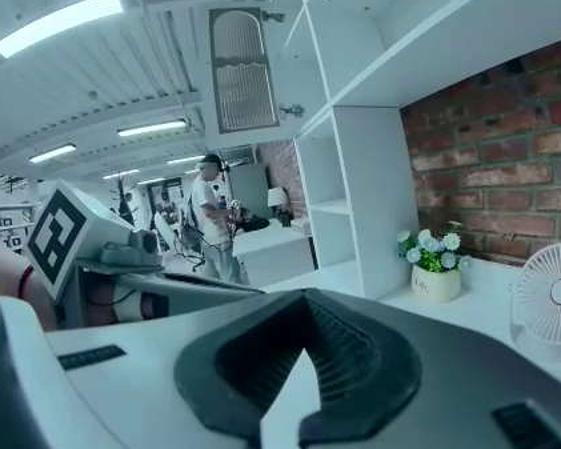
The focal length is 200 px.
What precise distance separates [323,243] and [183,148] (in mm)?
4024

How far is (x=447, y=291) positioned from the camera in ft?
1.22

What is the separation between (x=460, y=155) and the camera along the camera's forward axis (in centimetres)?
37.9

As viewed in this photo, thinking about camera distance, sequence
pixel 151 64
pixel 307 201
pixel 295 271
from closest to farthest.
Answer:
pixel 307 201 < pixel 295 271 < pixel 151 64

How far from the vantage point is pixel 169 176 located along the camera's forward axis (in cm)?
385.8

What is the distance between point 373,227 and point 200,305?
1.440 feet

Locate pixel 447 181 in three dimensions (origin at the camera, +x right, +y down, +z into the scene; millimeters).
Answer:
(463, -107, 442)

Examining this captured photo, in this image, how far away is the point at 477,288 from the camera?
0.35m

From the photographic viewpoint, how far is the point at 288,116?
0.65 metres

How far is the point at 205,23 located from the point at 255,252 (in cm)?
124.3

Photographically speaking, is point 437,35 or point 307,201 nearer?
point 437,35

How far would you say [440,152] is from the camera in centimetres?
43.3

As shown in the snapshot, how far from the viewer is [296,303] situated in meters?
0.10

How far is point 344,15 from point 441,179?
559mm

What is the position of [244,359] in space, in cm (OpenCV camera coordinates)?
(-1.5, 5.3, 7.4)

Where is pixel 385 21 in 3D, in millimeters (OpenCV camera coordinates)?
(292, -588, 362)

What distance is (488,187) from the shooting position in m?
0.33

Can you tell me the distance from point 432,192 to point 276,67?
70.1 cm

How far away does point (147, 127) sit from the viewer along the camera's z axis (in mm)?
2914

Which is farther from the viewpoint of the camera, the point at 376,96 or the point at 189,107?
the point at 189,107

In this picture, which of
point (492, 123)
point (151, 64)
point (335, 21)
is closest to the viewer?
point (492, 123)

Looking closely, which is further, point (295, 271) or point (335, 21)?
point (295, 271)

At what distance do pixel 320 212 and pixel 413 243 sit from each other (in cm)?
34.6
